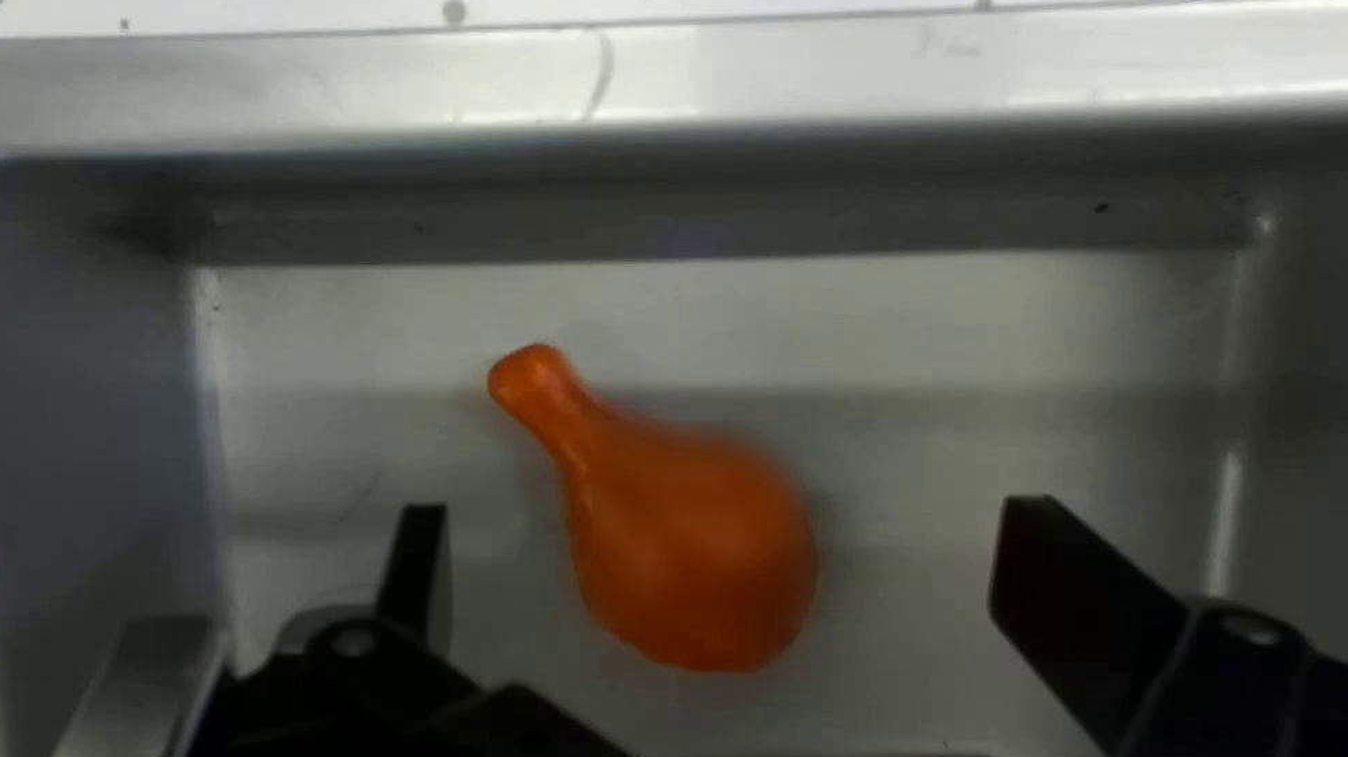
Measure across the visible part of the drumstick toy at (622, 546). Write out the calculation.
True size ≈ 3.7 cm
Edges: (589, 613), (682, 426)
Size in pixels = √((682 − 589)² + (613 − 426)²) = 209 px
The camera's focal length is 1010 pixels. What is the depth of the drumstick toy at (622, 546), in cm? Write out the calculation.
Distance from the camera = focal length × true size ÷ size in pixels = 1010 × 3.7 ÷ 209 = 17.9 cm
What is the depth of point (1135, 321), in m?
0.19
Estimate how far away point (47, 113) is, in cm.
13.5
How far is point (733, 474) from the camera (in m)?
0.17
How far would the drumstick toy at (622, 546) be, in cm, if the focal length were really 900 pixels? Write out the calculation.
Distance from the camera = focal length × true size ÷ size in pixels = 900 × 3.7 ÷ 209 = 15.9 cm
